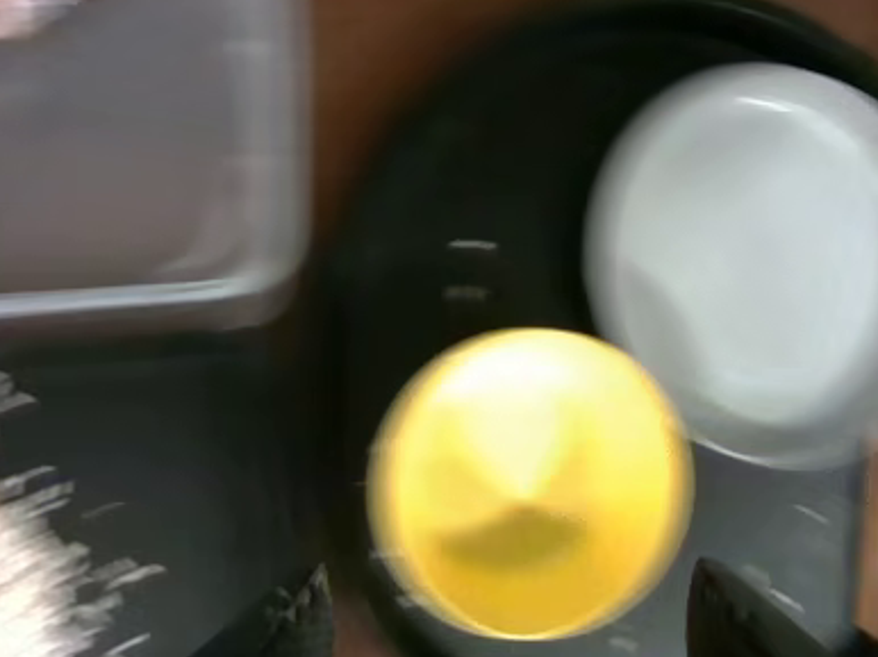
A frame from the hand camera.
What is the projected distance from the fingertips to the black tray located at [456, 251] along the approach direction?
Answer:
9.4 in.
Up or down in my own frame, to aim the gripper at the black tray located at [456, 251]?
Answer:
Down.
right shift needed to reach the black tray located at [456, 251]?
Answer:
No.
